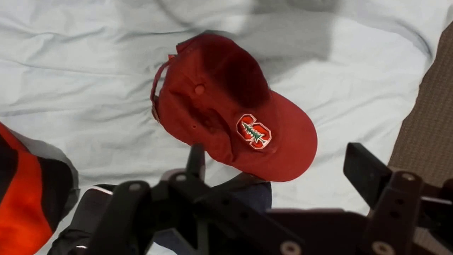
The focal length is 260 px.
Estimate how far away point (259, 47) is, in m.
0.38
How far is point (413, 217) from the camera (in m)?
0.08
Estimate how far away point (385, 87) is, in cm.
40.5
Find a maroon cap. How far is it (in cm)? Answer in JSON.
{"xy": [219, 106], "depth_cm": 38.2}
